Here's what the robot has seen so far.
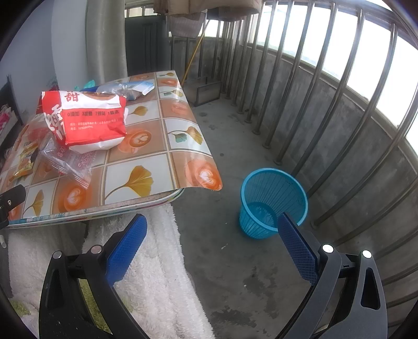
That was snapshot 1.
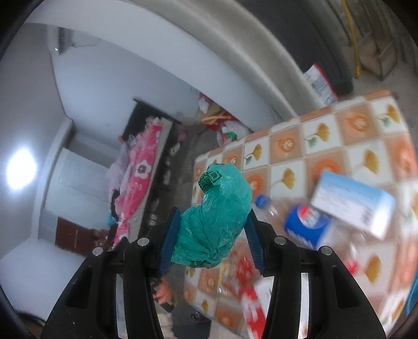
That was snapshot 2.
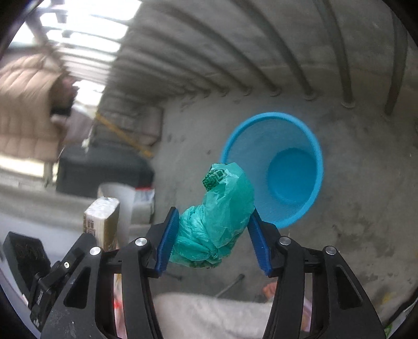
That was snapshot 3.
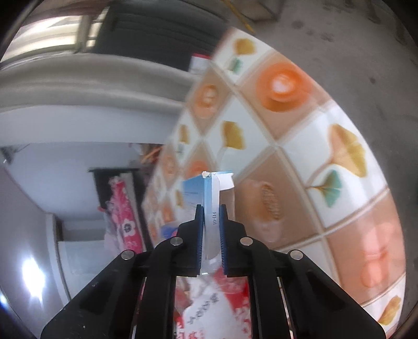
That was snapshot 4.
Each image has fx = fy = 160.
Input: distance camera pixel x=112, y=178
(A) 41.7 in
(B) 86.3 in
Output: (B) 86.3 in
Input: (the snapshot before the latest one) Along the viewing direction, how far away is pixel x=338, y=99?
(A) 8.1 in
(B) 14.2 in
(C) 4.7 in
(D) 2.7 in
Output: (B) 14.2 in
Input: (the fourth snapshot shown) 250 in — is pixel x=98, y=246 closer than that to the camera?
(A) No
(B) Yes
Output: (B) Yes
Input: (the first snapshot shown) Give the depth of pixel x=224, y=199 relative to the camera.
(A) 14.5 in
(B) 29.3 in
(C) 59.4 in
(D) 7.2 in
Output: (B) 29.3 in
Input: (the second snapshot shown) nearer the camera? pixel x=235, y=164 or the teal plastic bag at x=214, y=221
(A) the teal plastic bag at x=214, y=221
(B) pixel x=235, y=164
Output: (A) the teal plastic bag at x=214, y=221
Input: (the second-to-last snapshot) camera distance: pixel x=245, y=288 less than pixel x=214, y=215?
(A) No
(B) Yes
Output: (A) No
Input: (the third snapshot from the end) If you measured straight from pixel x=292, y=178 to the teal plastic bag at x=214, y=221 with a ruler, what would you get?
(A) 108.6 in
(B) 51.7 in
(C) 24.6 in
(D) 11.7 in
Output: (D) 11.7 in
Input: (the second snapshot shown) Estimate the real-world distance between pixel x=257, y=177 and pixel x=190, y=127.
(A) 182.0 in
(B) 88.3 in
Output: (B) 88.3 in
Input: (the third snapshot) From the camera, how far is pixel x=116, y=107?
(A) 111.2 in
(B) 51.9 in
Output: (B) 51.9 in
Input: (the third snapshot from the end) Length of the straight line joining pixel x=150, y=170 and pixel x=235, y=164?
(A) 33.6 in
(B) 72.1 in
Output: (B) 72.1 in
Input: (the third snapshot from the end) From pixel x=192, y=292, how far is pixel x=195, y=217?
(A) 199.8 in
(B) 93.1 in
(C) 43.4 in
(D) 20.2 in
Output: (D) 20.2 in
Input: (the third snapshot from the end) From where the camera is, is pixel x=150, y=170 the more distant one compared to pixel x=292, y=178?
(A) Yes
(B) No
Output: (A) Yes
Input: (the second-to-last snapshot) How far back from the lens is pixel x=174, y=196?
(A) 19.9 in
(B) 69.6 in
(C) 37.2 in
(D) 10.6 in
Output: (C) 37.2 in
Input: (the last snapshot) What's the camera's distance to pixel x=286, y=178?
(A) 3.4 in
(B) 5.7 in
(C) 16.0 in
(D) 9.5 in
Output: (B) 5.7 in
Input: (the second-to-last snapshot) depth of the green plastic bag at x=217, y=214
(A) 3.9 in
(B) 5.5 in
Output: (A) 3.9 in
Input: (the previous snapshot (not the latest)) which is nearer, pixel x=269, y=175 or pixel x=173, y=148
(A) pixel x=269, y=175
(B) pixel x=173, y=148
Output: (A) pixel x=269, y=175
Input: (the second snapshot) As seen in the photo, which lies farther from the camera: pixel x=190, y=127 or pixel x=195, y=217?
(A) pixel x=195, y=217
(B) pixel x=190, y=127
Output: (B) pixel x=190, y=127
